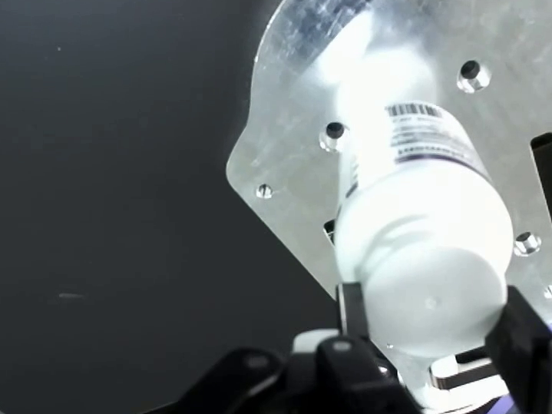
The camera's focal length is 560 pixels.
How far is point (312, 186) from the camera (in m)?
0.296
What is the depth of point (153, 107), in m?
0.284
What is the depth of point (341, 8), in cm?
24.5
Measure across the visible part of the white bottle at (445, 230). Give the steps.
Actual size: about 5.3 cm
Opposite edges: (336, 221), (512, 237)
Size in pixels = sqrt((512 - 336)^2 + (237 - 221)^2) = 177 px
